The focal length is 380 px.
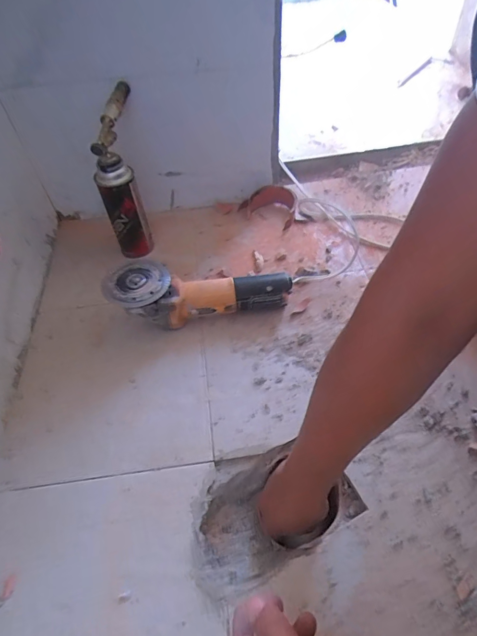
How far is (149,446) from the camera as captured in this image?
0.50 meters

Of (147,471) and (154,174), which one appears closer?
(147,471)

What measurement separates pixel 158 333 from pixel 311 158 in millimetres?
566

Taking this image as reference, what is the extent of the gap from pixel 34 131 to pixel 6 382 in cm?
50.1

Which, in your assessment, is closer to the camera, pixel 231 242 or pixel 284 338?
pixel 284 338

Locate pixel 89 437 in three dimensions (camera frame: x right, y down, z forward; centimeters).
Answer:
(-20.4, 16.3, 51.5)

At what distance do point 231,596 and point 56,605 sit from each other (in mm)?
184

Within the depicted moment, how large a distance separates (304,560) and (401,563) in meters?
0.10

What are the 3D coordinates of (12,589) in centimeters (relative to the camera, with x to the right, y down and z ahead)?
(-24.7, 29.7, 41.1)

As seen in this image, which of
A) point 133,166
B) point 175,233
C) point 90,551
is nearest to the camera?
point 90,551

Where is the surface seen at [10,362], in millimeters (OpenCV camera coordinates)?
(-350, 68, 578)

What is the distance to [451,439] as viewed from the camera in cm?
47.9

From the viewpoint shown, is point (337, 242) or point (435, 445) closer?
point (435, 445)

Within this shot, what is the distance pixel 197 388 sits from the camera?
1.794 ft

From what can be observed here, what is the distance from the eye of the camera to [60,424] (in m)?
0.53

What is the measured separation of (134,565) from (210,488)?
113 millimetres

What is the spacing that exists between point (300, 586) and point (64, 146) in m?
0.86

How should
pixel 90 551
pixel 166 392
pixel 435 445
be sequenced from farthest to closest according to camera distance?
1. pixel 166 392
2. pixel 435 445
3. pixel 90 551

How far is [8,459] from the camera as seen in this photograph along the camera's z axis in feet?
1.64

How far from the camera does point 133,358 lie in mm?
606

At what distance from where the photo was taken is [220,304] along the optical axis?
588 millimetres

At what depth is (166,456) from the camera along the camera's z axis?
19.30 inches

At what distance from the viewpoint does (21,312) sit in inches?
24.39
